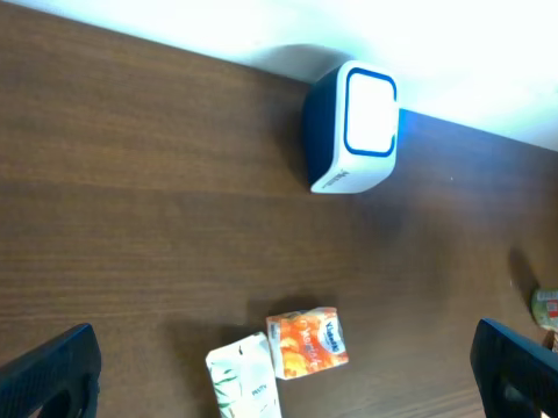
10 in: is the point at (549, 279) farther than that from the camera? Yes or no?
yes
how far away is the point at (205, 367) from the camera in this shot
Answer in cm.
31.4 cm
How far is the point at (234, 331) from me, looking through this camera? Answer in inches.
13.2 in
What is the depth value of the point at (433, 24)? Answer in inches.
15.1 in
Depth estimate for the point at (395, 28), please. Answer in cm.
38.5 cm
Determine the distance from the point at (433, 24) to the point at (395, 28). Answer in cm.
3.8 cm
